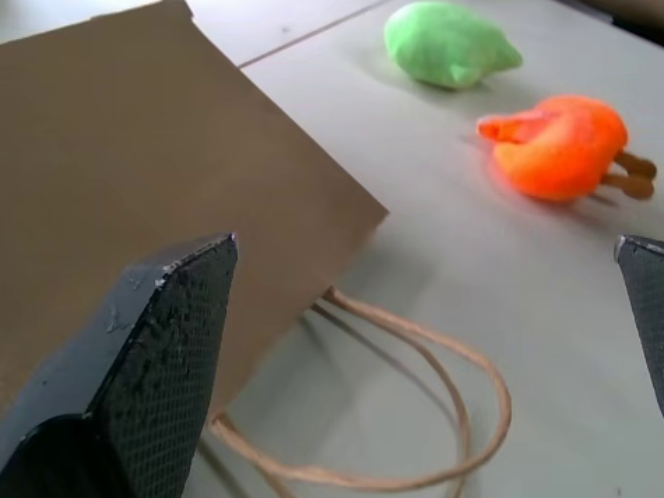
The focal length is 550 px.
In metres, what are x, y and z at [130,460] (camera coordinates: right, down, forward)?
(-0.022, 0.024, 0.065)

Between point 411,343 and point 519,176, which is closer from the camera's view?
point 411,343

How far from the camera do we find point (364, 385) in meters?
0.23

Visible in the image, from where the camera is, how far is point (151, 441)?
69 mm

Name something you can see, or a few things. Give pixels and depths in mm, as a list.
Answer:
- orange-red plush toy (557, 144): 318 mm

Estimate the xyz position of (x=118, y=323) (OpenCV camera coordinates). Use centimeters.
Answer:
(-2.5, 0.9, 6.7)

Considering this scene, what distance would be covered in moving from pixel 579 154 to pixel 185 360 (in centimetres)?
29.6

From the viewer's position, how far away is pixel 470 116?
0.40m

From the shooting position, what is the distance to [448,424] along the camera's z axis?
0.725 feet

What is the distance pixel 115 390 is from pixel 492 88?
0.43 meters

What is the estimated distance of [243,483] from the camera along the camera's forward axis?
192 mm

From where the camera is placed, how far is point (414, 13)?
15.65 inches

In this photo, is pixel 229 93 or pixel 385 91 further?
pixel 385 91

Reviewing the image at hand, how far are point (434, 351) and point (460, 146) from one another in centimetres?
17.4

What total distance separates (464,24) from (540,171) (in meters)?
0.14

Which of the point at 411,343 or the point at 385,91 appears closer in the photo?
the point at 411,343

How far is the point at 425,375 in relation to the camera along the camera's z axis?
0.23 metres

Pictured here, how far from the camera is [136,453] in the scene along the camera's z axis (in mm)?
66
